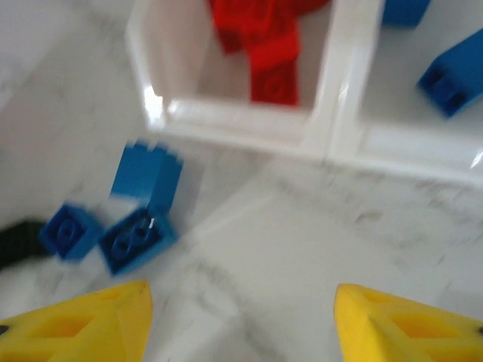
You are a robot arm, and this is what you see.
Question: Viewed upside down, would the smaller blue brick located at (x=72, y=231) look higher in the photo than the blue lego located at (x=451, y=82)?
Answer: yes

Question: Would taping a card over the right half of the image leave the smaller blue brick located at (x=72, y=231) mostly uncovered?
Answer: yes

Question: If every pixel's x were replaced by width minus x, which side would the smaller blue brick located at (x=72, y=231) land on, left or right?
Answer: right

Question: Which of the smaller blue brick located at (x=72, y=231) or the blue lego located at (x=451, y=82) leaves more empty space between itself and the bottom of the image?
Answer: the blue lego

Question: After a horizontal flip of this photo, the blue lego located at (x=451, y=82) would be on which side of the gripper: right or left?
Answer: left

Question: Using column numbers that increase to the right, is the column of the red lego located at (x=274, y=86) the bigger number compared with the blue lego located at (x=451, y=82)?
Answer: no

